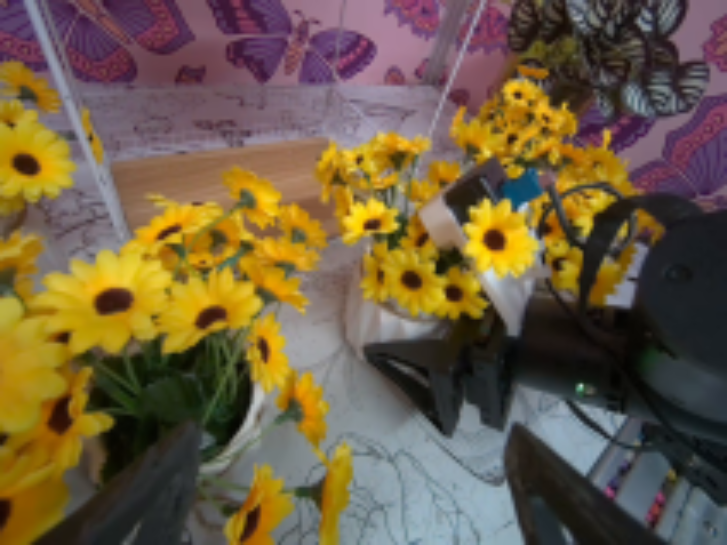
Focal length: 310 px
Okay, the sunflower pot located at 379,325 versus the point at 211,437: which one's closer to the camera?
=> Pretty sure it's the point at 211,437.
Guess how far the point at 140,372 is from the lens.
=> The camera is 14.4 centimeters from the point at 140,372.
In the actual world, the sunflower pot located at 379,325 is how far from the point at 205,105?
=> I get 47.6 centimeters.
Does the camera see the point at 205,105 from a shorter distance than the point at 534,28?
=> nope
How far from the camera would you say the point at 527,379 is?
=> Its depth is about 19.3 centimeters.
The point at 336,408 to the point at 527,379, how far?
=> Around 14.2 centimeters, point to point.
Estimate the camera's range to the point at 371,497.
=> Roughly 22.0 centimeters from the viewpoint.
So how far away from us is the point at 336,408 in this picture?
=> Roughly 25.1 centimeters from the viewpoint.
